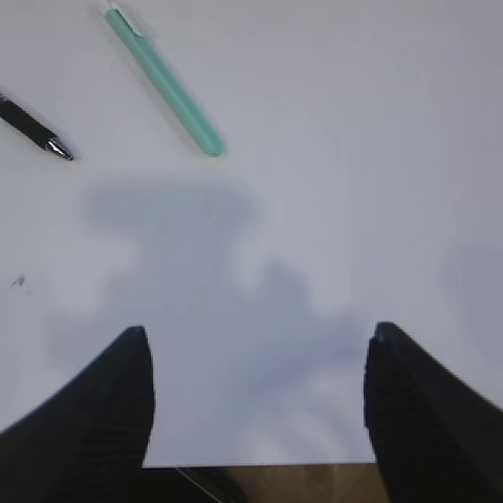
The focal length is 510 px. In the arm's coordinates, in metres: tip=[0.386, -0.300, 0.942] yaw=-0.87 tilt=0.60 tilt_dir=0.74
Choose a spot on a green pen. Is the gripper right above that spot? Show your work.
Green pen: pixel (167, 83)
Where the gripper would land: (257, 329)
Gap right in the image ≈ -0.054 m
Gap up in the image ≈ 0.145 m
Image right, in the arm's axes = (cos(yaw), sin(yaw)) = (cos(-0.87), sin(-0.87)) = (0.645, -0.764)
Image up, in the arm's axes = (-sin(yaw), cos(yaw)) = (0.764, 0.645)
Move = gap right · image right + gap up · image up = -0.054 · (0.645, -0.764) + 0.145 · (0.764, 0.645) = (0.076, 0.135) m
Goal = tip + move = (0.386, -0.300) + (0.076, 0.135) = (0.462, -0.165) m
Length of the move = √(0.076² + 0.135²) = 0.155 m
Lined up (within 0.02 m)? 0.155 ≥ 0.02, so no
